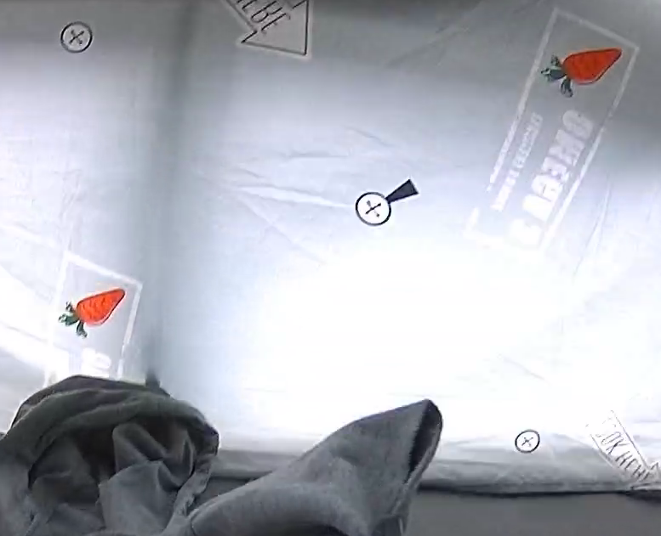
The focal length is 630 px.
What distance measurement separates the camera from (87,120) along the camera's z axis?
1.631ft

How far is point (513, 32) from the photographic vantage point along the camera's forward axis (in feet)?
1.57

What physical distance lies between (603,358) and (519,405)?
99mm

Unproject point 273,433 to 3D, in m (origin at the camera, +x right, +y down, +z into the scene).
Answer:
(-0.056, 0.159, 0.591)

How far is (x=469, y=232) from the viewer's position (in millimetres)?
511

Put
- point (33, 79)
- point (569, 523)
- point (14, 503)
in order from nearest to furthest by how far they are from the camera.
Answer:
point (14, 503) < point (33, 79) < point (569, 523)

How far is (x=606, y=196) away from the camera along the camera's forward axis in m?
0.52

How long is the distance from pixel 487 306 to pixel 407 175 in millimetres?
142

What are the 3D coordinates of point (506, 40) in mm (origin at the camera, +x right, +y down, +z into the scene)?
(139, -191, 480)

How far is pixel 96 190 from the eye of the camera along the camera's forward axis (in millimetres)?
511

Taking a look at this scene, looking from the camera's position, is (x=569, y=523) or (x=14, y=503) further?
(x=569, y=523)

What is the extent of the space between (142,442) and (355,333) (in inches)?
8.32

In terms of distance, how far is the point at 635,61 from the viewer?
47.9 cm

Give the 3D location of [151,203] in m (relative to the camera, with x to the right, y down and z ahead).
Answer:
(-0.149, -0.057, 0.512)

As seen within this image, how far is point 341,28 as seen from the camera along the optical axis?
0.48 m

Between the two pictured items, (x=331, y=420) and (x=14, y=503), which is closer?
(x=14, y=503)

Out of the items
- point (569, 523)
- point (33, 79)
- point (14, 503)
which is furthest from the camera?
point (569, 523)

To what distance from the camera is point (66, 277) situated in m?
0.53

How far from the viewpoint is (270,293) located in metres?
0.53

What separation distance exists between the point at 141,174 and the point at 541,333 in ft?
1.26

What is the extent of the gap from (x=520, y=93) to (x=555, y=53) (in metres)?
0.05

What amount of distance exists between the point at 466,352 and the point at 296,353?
0.510 ft

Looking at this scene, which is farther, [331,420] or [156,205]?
[331,420]
